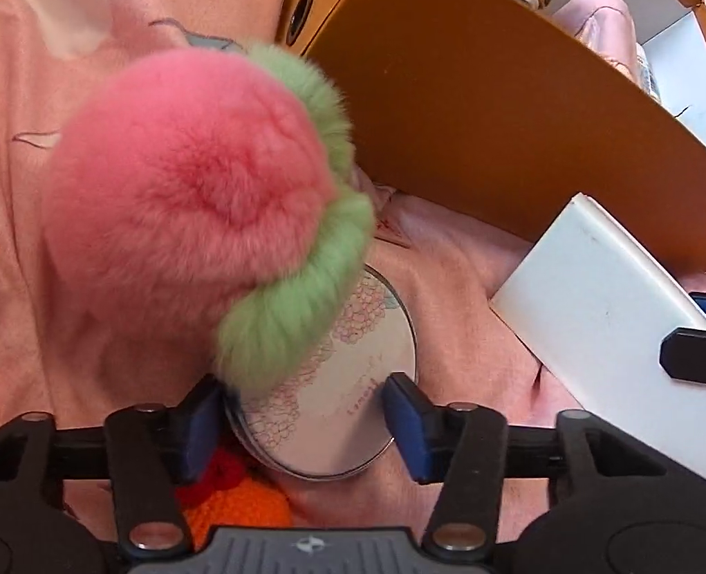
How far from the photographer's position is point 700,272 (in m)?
0.263

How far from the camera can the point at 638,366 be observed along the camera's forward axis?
17.4 centimetres

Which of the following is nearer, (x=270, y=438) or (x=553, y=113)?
(x=270, y=438)

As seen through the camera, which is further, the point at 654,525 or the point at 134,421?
the point at 134,421

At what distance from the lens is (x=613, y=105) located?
15.5 cm

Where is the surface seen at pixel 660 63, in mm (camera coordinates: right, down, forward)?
(248, -171, 329)

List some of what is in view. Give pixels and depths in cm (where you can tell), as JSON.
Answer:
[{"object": "white carton", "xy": [619, 327], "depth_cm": 17.6}, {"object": "orange crochet toy", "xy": [238, 507]}, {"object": "round compact mirror", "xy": [342, 396]}, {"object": "orange box", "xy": [480, 113], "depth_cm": 16.4}]

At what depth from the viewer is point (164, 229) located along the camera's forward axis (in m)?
0.096

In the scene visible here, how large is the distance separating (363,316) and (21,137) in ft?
0.382

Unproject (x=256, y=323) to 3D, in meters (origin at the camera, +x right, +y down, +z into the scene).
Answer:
(-0.020, 0.008, 0.108)

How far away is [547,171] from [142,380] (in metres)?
0.163

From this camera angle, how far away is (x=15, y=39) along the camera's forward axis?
0.436ft

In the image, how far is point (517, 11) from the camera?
4.86 inches

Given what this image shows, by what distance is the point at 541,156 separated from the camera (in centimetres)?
18.3

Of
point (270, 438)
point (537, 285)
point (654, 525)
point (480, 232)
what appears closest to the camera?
point (654, 525)

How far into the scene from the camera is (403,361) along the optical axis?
0.518ft

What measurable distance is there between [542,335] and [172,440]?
0.151m

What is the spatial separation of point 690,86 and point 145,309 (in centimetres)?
39.0
